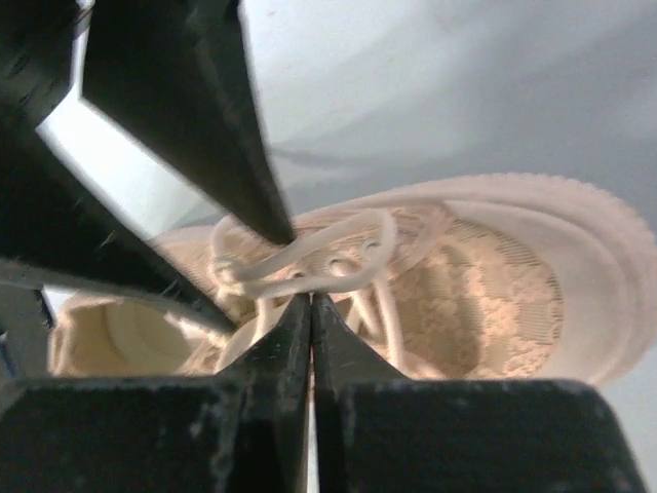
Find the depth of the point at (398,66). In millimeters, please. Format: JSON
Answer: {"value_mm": 203}
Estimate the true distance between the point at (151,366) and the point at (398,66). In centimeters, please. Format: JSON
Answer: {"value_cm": 18}
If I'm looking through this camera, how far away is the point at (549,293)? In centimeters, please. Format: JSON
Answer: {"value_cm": 14}
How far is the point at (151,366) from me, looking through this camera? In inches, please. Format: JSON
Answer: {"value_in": 8}
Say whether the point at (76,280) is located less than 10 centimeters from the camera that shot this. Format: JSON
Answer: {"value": true}
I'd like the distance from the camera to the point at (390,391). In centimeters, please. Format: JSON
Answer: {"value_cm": 3}
